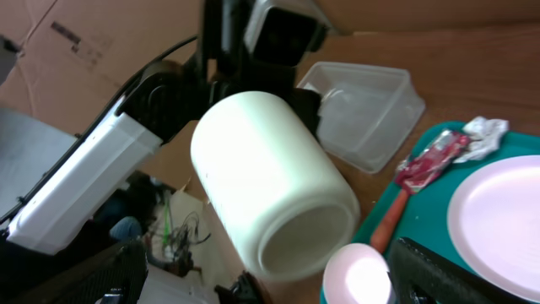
Q: Using the camera axes x right, y down, z forward, what are the x, y, z coordinates of the red wrapper in centimeters?
A: (26.5, 3.7, 47.8)
